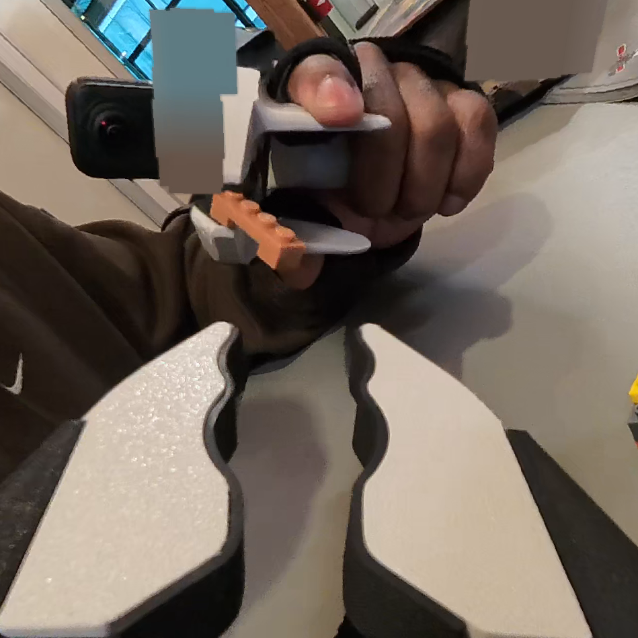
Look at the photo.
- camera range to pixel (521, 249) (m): 0.28
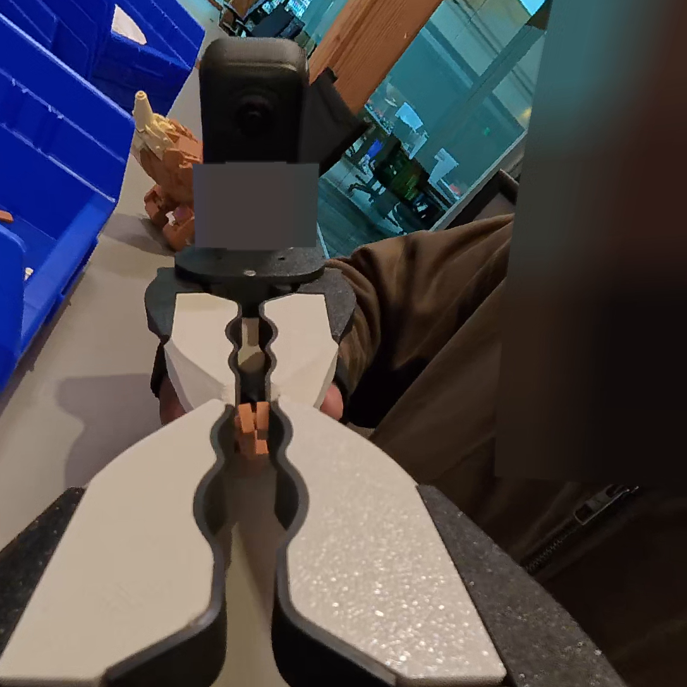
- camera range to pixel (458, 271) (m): 0.49
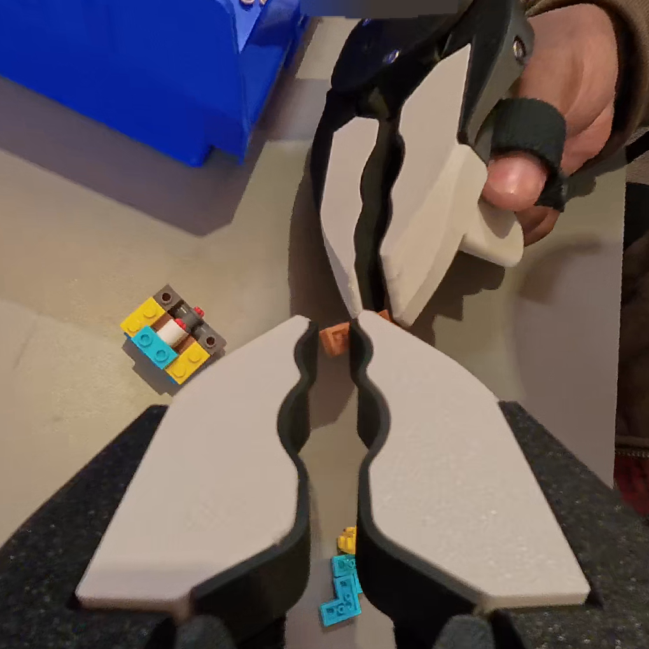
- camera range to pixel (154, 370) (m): 0.21
